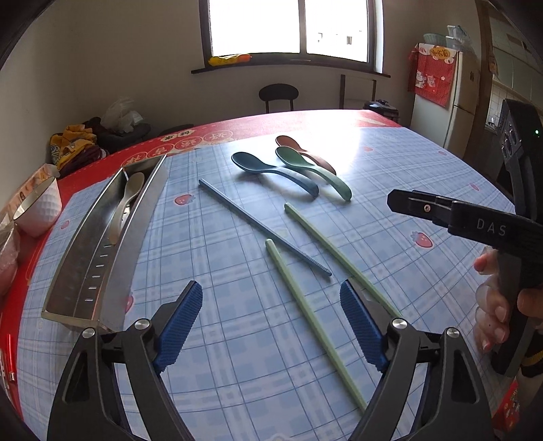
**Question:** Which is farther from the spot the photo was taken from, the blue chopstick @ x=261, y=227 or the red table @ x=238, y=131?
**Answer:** the red table

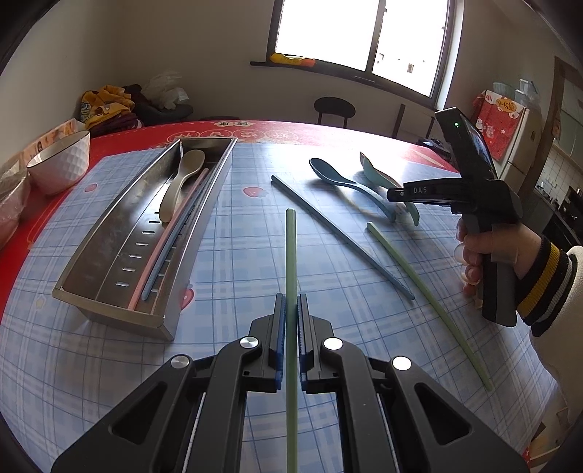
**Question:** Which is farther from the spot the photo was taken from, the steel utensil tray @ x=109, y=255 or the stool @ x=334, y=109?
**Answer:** the stool

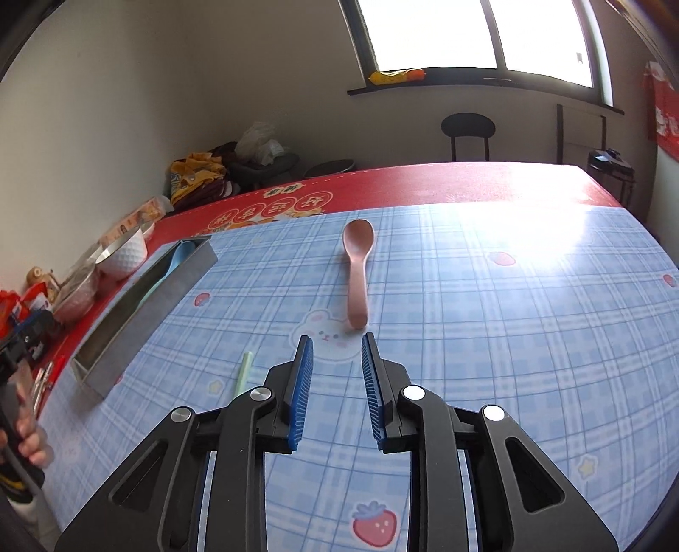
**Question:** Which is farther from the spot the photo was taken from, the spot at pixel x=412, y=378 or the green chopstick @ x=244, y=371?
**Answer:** the green chopstick @ x=244, y=371

